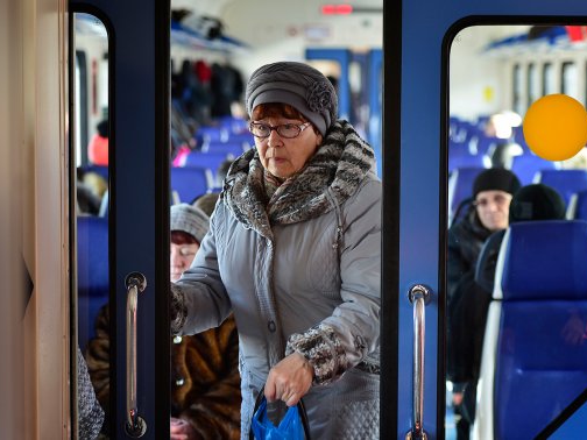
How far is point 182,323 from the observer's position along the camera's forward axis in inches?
127

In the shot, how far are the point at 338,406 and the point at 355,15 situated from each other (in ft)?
61.9

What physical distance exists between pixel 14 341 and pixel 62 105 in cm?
87

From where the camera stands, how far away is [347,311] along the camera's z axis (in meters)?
2.97

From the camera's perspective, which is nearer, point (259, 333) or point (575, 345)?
point (575, 345)

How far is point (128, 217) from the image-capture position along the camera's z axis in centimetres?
259

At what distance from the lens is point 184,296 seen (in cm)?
324

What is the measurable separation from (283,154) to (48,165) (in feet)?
4.91

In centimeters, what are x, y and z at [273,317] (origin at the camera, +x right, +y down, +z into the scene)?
(-6, 28, 321)

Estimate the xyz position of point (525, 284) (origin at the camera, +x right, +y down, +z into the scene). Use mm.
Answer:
(547, 152, 2633)

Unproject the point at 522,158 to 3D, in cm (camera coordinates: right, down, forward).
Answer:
(54, -14, 262)

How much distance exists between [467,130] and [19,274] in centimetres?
192

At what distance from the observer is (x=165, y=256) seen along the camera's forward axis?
102 inches

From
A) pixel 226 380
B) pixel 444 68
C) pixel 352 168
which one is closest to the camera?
pixel 444 68

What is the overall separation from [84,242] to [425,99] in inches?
33.8

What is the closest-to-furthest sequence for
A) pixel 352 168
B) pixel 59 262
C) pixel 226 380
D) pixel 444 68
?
pixel 59 262
pixel 444 68
pixel 352 168
pixel 226 380

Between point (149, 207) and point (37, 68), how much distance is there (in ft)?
2.63

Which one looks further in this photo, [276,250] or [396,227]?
[276,250]

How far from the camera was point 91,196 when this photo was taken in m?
2.60

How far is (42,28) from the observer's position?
1823 millimetres

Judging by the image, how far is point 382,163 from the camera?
253 cm

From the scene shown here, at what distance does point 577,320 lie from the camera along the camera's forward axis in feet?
8.64
